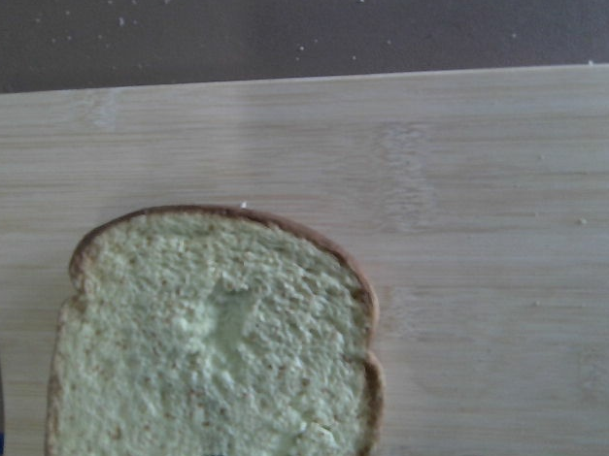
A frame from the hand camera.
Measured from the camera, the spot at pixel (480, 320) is 0.152 meters away.
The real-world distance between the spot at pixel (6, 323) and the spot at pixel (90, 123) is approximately 0.081 meters.
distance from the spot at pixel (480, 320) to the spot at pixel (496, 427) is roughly 0.037 meters
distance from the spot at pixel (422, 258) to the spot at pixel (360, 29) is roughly 0.089 meters
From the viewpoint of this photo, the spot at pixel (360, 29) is 0.170 meters away.
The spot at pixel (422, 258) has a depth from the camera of 0.153 meters.
